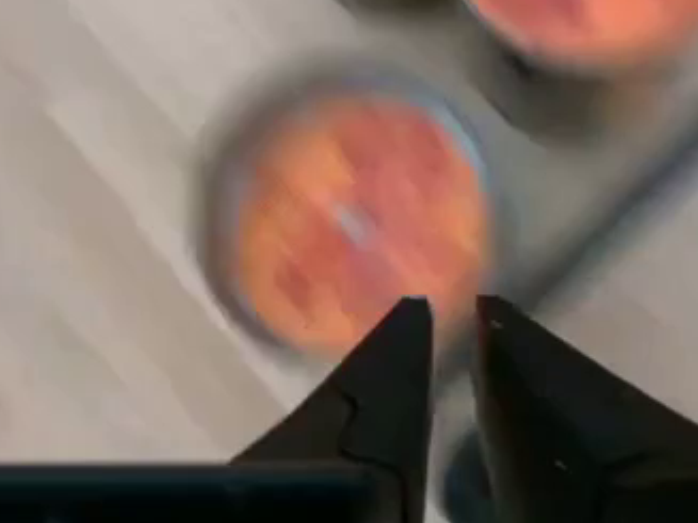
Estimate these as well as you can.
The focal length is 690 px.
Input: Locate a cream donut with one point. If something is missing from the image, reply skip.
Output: skip
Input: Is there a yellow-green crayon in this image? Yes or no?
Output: No
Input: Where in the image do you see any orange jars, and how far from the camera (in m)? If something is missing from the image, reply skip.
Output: x=357, y=223, 0.17 metres
